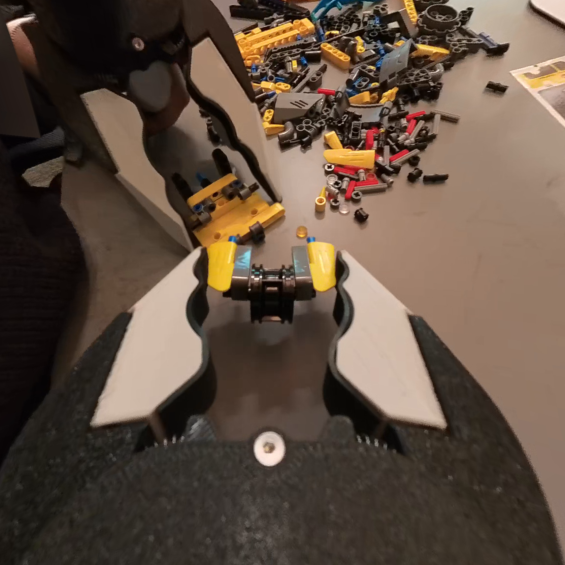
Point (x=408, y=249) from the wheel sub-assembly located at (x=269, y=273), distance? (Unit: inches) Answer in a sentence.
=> A string stretched from point (x=408, y=249) to the wheel sub-assembly located at (x=269, y=273) would measure 4.1 in.
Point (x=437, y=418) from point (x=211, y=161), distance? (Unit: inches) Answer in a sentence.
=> A string stretched from point (x=437, y=418) to point (x=211, y=161) would measure 9.3 in.
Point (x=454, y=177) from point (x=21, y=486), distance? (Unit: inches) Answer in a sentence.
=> A string stretched from point (x=454, y=177) to point (x=21, y=486) would measure 10.2 in.
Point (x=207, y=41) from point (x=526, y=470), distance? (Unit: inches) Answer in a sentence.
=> A string stretched from point (x=207, y=41) to point (x=526, y=470) would measure 8.7 in.
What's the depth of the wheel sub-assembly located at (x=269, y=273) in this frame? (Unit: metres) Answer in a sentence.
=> From where the picture was taken, the wheel sub-assembly located at (x=269, y=273) is about 0.135 m away.
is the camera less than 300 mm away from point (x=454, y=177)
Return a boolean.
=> True
